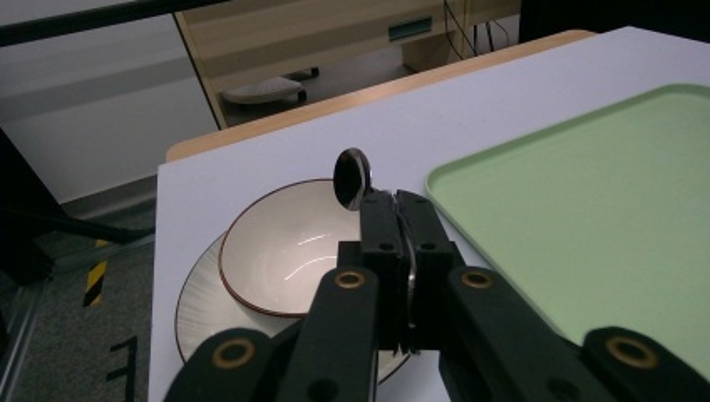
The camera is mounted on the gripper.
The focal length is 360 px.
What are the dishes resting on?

They are on a white tabletop with a wooden edge.

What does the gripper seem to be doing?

Moving a spoon

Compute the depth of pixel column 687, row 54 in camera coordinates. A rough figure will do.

52 centimeters

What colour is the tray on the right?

The tray is light green.

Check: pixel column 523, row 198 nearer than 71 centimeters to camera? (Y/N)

Y

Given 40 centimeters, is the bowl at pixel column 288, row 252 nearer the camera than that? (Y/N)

Y

